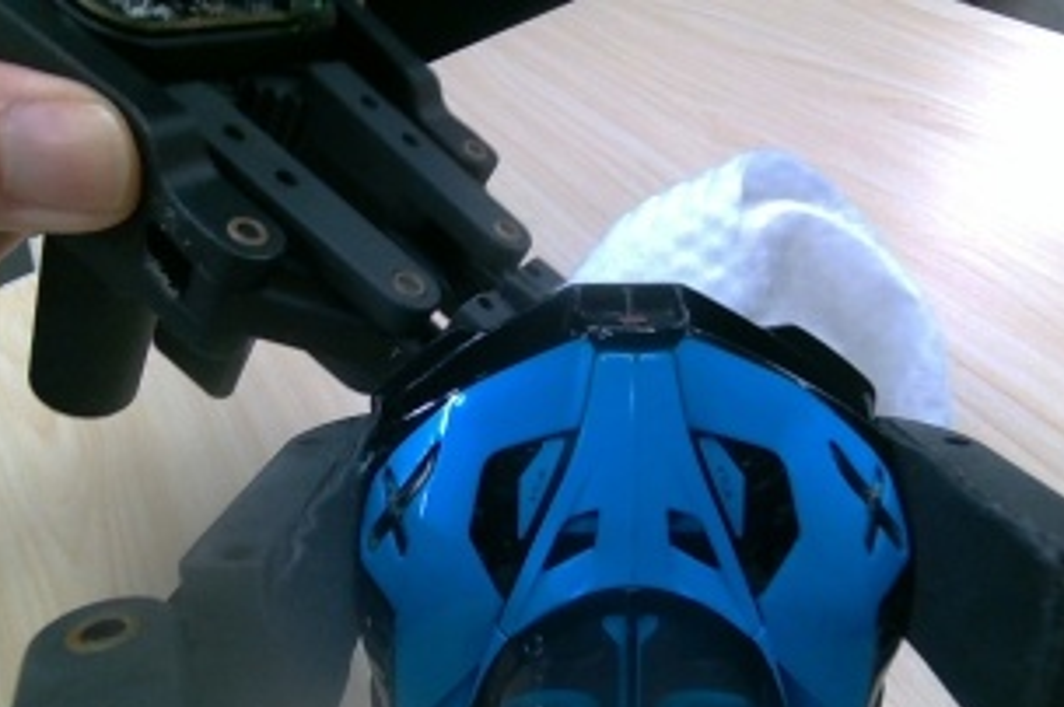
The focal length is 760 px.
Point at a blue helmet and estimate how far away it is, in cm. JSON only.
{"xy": [635, 551], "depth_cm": 7.2}
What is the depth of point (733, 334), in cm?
7.8
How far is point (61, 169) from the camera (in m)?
0.09
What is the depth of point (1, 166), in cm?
9.2
